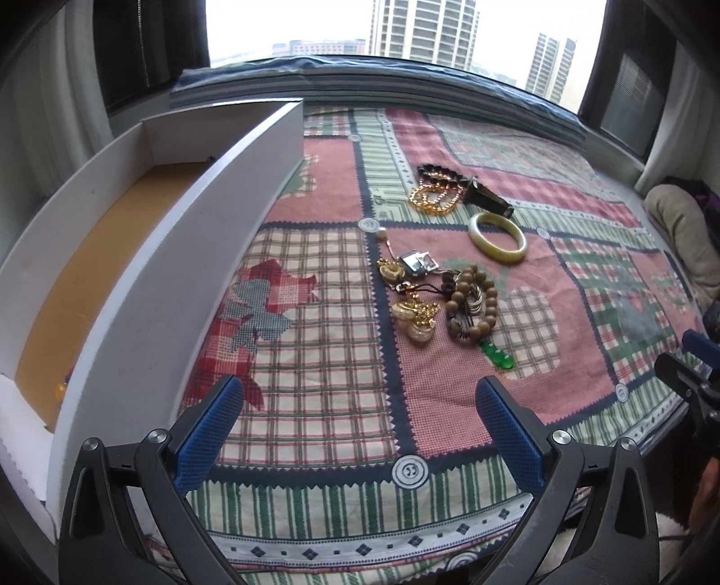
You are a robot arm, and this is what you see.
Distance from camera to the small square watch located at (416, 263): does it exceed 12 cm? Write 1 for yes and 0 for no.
1

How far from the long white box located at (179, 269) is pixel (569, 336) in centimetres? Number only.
34.4

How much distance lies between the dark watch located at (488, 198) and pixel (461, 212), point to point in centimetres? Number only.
4.1

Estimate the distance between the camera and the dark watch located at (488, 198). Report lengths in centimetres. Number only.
30.7

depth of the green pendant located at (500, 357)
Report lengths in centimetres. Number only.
20.8

